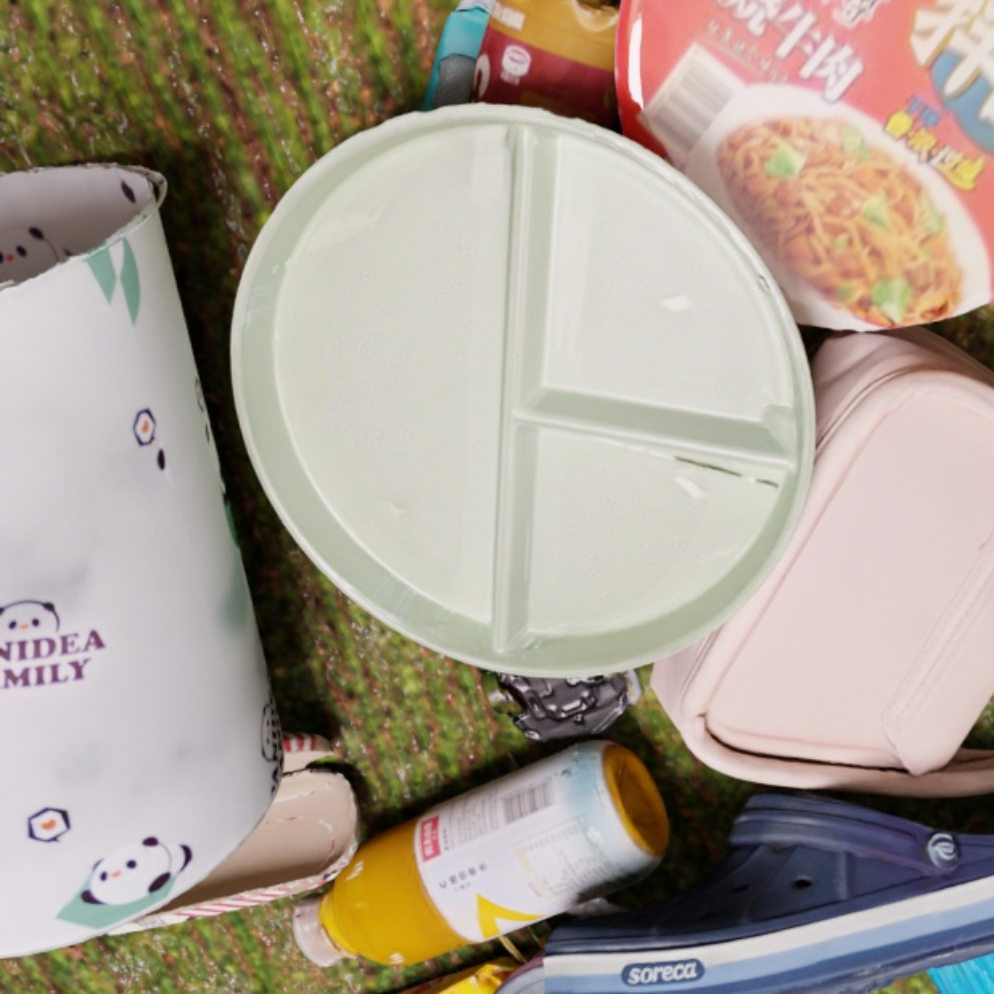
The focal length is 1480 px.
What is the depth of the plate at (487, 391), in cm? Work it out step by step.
Edges: (232, 395), (814, 395)
True span ≈ 22.1 cm
Span in the image = 814 - 232 = 582 px
Distance from the camera = focal length × true span / span in the image = 1480 × 22.1 / 582 = 56.2 cm
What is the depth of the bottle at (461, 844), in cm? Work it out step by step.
Edges: (300, 947), (659, 789)
True span ≈ 18.5 cm
Span in the image = √((659 - 300)² + (947 - 789)²) = 392 px
Distance from the camera = focal length × true span / span in the image = 1480 × 18.5 / 392 = 69.8 cm
